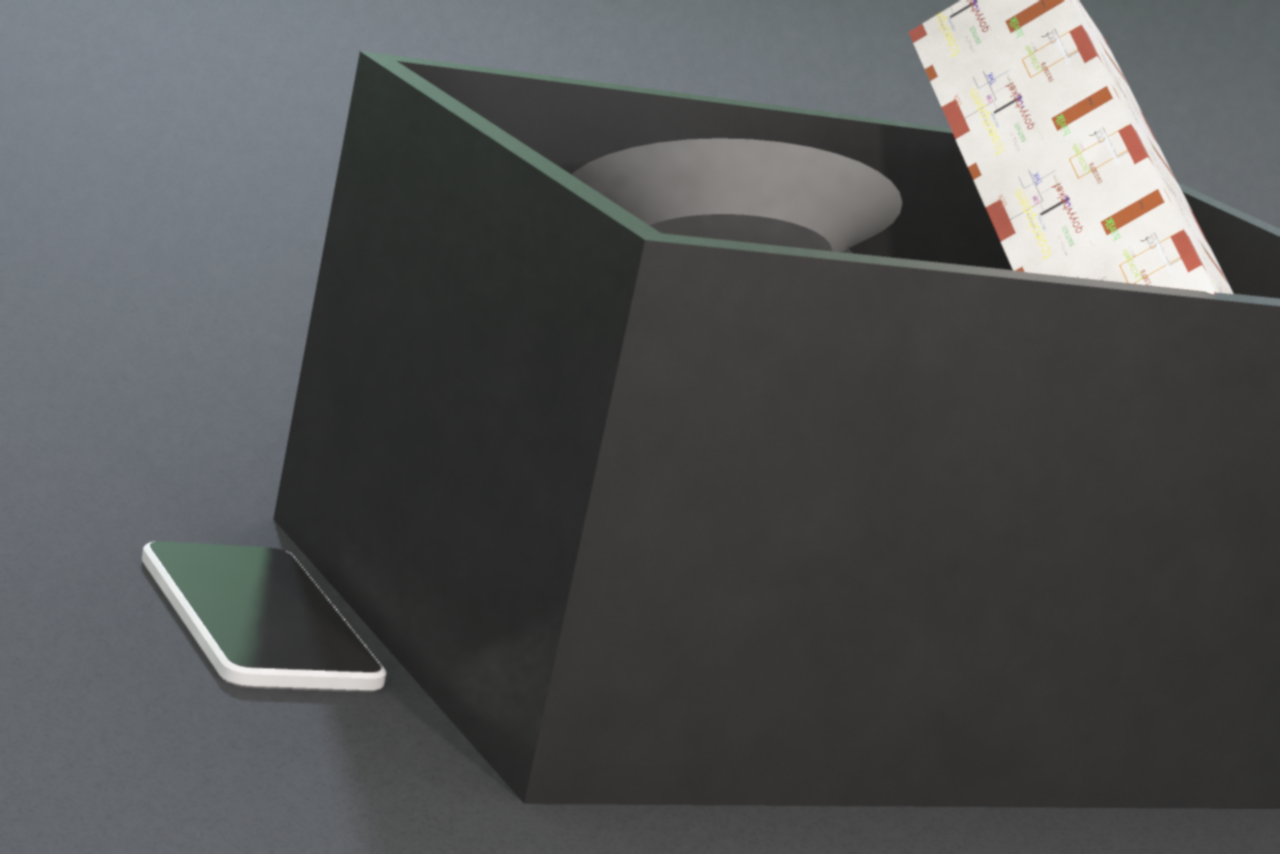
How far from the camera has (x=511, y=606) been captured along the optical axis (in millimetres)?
1145

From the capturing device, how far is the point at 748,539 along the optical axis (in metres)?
1.13

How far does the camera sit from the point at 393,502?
4.112 feet

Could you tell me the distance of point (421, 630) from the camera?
3.999 ft

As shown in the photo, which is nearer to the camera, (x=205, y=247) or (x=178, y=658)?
(x=178, y=658)

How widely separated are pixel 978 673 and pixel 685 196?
0.775 feet

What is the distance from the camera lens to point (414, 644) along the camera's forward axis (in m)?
1.22

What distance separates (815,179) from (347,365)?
22.1cm

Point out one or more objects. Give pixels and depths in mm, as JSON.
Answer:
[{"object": "plate", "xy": [748, 192], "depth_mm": 1257}, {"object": "box", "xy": [1061, 146], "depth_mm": 1269}]

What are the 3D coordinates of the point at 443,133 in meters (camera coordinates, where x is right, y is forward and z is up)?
(-0.080, 1.232, 0.120)

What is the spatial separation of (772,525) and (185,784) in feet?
0.78

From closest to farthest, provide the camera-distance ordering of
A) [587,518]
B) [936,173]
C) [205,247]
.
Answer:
1. [587,518]
2. [936,173]
3. [205,247]

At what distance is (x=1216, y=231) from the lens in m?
1.40

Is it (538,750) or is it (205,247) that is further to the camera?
(205,247)

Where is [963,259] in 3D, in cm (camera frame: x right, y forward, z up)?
(15.9, 147.6, 8.2)

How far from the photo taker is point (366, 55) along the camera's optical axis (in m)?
1.31

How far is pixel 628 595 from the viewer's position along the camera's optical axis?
111.2 cm

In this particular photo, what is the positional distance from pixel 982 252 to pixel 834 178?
234 millimetres
